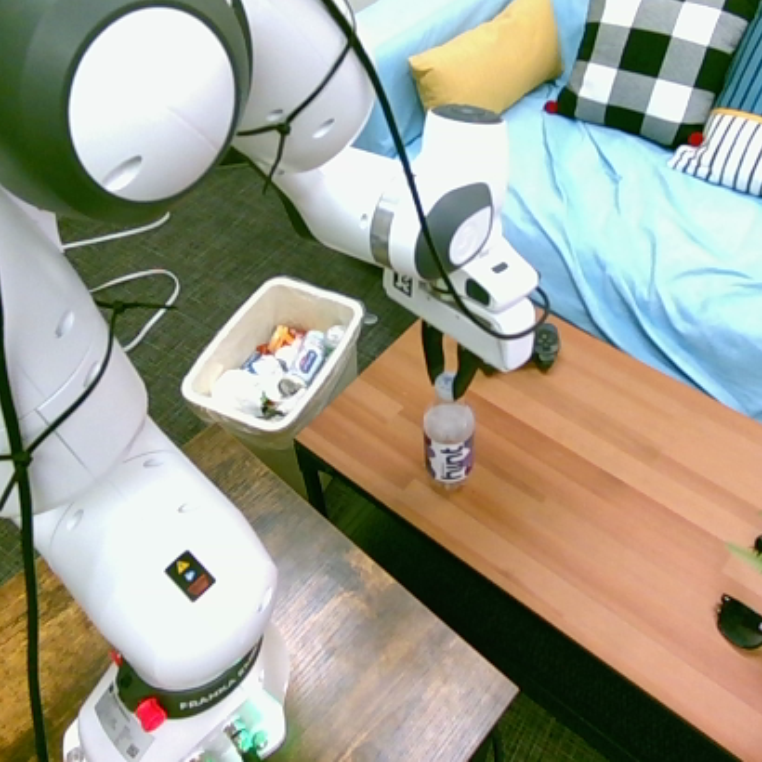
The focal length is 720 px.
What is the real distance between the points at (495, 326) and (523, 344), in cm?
3.6
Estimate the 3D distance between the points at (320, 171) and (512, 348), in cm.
26.3
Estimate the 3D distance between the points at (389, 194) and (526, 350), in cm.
24.2
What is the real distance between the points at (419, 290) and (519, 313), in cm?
13.6
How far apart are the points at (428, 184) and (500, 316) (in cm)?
17.0
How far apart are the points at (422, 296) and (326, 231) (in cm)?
18.9
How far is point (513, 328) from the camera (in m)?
0.72
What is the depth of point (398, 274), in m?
0.83
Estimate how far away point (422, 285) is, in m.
0.81
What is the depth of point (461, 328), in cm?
78.2
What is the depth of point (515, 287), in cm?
71.1
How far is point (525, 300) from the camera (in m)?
0.73
